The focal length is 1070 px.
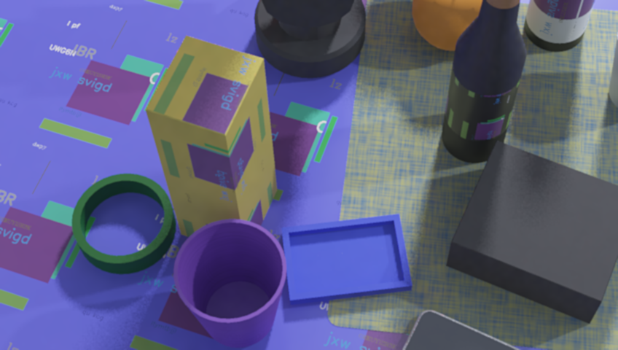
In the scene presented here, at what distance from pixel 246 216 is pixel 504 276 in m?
0.23

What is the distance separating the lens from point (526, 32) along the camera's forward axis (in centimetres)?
108.1

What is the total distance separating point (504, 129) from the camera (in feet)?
3.21

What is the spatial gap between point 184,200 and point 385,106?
0.24m

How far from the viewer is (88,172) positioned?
1018 millimetres

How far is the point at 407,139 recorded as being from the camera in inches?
40.42

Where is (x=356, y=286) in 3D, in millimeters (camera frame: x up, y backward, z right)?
(-98, -941, 42)

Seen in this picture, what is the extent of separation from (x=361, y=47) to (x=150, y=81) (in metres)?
0.21

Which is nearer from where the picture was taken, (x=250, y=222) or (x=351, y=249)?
(x=250, y=222)

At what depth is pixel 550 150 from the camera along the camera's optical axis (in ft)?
3.34

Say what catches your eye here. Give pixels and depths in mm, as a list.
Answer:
- tray [345, 259]: 963 mm

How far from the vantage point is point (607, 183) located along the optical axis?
3.089 ft

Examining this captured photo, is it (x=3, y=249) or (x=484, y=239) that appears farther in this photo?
(x=3, y=249)

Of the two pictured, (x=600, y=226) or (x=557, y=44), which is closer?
(x=600, y=226)

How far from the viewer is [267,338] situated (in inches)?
36.67

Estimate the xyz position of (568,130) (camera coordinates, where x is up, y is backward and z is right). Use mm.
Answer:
(43, -1028, 249)

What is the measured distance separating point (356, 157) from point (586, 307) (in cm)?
25.4

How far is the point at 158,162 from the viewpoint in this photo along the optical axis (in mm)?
1021
